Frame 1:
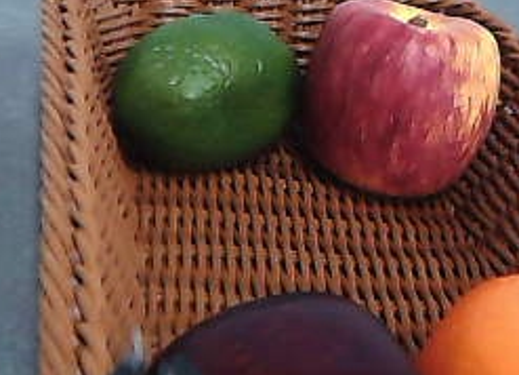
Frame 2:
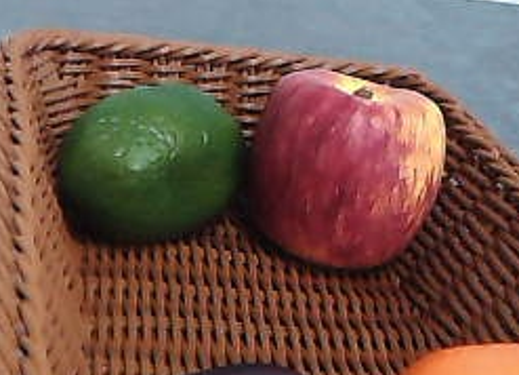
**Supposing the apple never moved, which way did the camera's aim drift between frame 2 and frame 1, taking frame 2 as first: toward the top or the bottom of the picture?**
The bottom

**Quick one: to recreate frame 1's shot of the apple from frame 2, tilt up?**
No

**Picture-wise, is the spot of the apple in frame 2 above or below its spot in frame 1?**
Below

